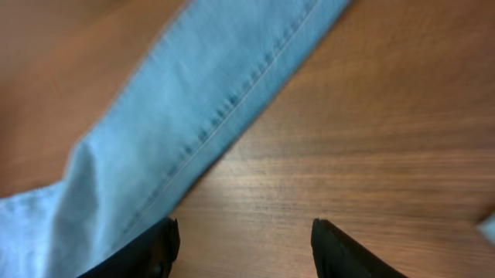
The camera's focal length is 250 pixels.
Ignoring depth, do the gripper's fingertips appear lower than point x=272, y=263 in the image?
No.
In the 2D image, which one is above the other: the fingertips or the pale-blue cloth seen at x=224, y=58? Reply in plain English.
In the 2D image, the pale-blue cloth seen at x=224, y=58 is above the fingertips.
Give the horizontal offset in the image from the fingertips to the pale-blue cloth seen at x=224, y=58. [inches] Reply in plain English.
Compared with the fingertips, the pale-blue cloth seen at x=224, y=58 sits off to the side by 0.8 in to the left.
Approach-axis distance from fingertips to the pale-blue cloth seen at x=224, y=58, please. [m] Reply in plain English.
Along the gripper's pointing direction, the pale-blue cloth seen at x=224, y=58 lies ahead of the fingertips by 0.174 m.
